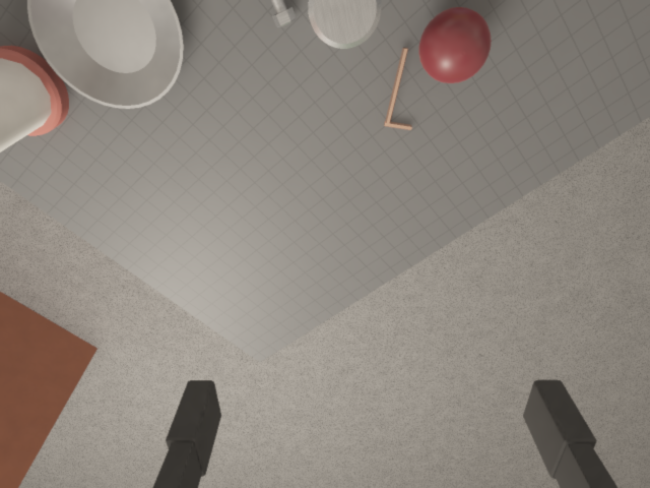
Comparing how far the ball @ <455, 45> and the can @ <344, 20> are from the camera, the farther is the ball.
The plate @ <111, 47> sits 436 mm from the camera.
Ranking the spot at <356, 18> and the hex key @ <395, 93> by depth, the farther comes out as the hex key @ <395, 93>.
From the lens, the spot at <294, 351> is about 2014 mm away.
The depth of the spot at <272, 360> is 2050 mm.
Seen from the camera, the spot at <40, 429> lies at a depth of 1622 mm.
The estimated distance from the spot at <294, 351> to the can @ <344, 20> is 1841 mm.
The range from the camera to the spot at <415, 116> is 482 mm.
